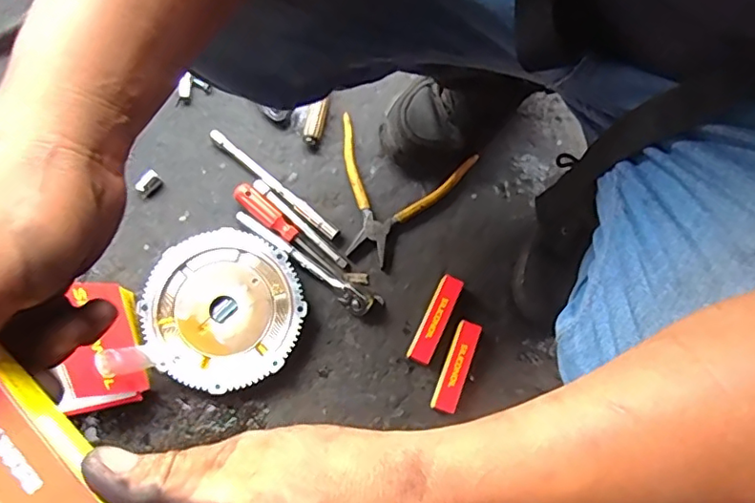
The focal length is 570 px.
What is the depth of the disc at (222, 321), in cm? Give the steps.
Opposite edges: (137, 311), (307, 311)
Actual size ≈ 19.9 cm
Size in pixels = 307 − 137 = 170 px
Depth = focal length × actual size ÷ size in pixels = 570 × 19.9 ÷ 170 = 66.7 cm
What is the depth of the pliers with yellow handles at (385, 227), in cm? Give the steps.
Opposite edges: (346, 111), (346, 256)
Actual size ≈ 18.0 cm
Size in pixels = 256 − 111 = 145 px
Depth = focal length × actual size ÷ size in pixels = 570 × 18.0 ÷ 145 = 70.8 cm
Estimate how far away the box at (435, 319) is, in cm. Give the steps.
Opposite edges: (455, 277), (415, 362)
Actual size ≈ 11.0 cm
Size in pixels = √((455 − 415)² + (362 − 277)²) = 94 px
Depth = focal length × actual size ÷ size in pixels = 570 × 11.0 ÷ 94 = 66.7 cm
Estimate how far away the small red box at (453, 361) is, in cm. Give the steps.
Opposite edges: (471, 322), (441, 412)
Actual size ≈ 11.0 cm
Size in pixels = √((471 − 441)² + (412 − 322)²) = 95 px
Depth = focal length × actual size ÷ size in pixels = 570 × 11.0 ÷ 95 = 66.0 cm
